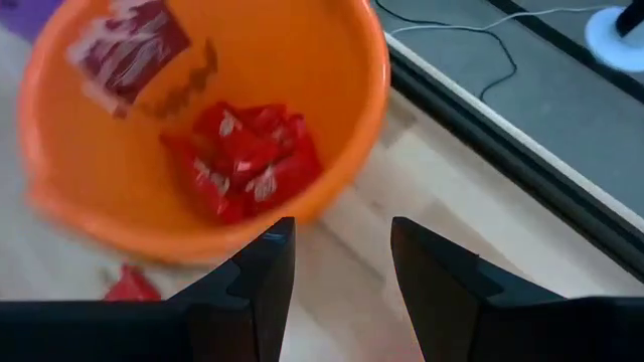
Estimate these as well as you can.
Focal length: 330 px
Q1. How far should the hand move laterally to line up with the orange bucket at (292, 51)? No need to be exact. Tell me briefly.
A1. Roughly 0.03 m left for the orange bucket at (292, 51).

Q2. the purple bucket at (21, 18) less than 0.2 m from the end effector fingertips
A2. no

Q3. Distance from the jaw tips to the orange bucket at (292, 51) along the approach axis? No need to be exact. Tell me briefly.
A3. Estimated 0.14 m.

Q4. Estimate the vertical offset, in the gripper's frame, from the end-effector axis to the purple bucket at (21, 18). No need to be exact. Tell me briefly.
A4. Shift 0.08 m up.

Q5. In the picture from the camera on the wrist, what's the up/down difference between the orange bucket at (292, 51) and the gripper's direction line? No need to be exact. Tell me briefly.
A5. 0.06 m up relative to the gripper axis.

